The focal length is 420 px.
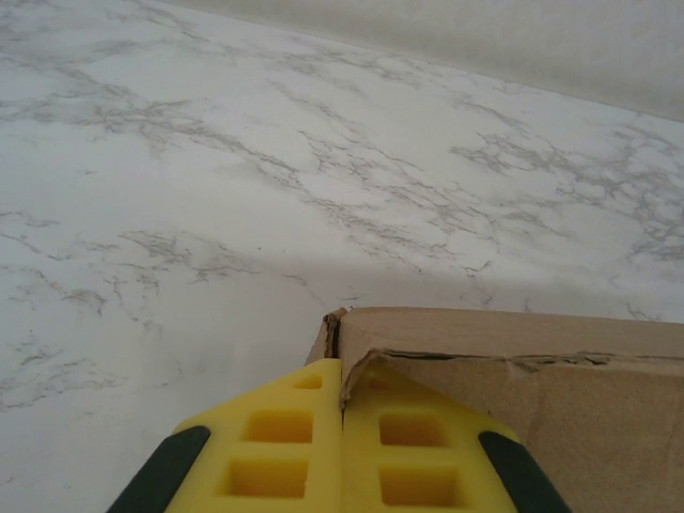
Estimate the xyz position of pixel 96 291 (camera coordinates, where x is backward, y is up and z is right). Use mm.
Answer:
(-262, -23, -154)

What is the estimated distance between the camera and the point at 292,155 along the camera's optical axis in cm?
37.3

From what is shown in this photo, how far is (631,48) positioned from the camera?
0.537 metres

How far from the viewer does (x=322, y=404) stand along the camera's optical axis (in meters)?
0.072

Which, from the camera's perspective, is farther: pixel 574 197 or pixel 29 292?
pixel 574 197

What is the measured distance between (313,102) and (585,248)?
11.74 inches

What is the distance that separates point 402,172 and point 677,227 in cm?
30.5

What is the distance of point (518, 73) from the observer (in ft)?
1.836

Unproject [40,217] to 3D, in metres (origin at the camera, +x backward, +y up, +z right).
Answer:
(-0.283, 0.025, -0.206)

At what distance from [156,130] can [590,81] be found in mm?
565

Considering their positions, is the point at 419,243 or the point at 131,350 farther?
the point at 419,243

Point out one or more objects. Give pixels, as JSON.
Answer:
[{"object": "box", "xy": [534, 358]}]

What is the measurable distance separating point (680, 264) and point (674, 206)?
94 millimetres

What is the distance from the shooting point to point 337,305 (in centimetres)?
29.4

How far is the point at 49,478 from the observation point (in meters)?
0.202

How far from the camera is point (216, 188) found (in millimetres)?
332

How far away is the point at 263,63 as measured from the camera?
0.447m

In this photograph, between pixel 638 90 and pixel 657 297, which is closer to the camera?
pixel 657 297
